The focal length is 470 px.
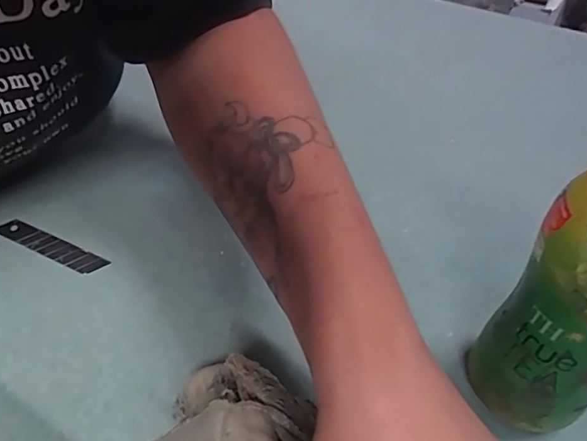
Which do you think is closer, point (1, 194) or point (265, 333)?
point (265, 333)

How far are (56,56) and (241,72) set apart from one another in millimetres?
106

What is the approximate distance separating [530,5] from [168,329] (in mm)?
578

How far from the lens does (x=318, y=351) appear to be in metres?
0.174

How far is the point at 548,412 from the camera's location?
0.232 m

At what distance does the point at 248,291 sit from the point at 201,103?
0.129 meters

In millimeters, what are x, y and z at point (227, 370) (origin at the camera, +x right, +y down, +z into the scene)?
(-36, 82, 258)

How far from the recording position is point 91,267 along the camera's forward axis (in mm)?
336

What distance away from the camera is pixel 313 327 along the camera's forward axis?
0.587 ft

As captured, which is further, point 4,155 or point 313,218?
point 4,155

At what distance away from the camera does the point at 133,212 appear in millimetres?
375

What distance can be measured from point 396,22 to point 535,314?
1.574 feet

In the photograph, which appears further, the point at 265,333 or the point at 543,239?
the point at 265,333

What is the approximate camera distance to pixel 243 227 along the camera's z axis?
23.6 cm

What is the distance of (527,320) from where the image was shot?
20.8 centimetres

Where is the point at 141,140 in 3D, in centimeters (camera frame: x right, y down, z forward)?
(-13.9, -7.3, 43.1)

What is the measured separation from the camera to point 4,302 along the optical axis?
315 millimetres

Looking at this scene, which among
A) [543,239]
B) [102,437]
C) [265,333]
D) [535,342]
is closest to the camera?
[543,239]

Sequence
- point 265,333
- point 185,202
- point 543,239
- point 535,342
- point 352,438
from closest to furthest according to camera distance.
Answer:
point 352,438, point 543,239, point 535,342, point 265,333, point 185,202

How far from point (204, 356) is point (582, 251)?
0.692 ft

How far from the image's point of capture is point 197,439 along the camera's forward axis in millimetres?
197

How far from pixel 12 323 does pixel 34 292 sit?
0.98 inches

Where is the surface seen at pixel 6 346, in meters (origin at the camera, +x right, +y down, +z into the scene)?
(-0.181, 0.079, 0.294)
